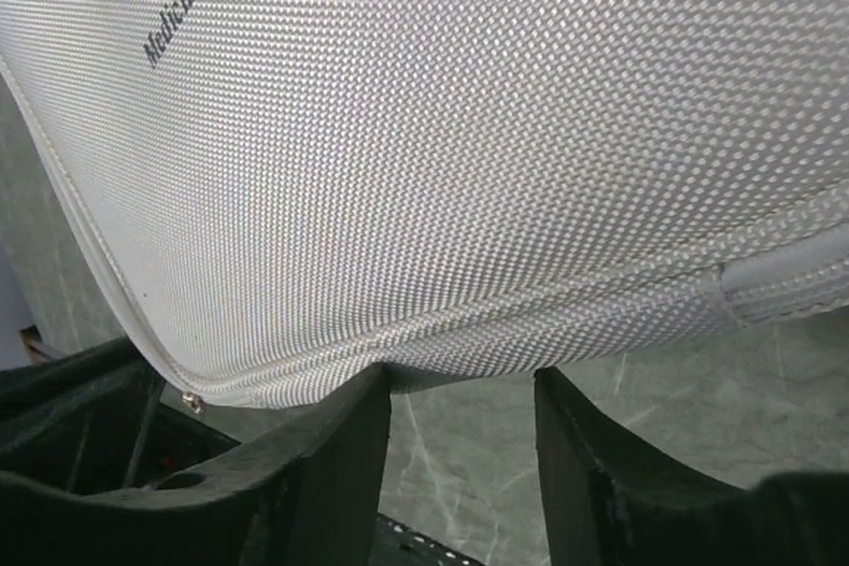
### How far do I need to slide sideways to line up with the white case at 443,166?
0.1in to the left

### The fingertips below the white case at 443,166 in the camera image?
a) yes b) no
a

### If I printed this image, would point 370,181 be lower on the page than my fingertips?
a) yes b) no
b

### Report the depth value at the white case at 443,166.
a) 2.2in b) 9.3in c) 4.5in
c

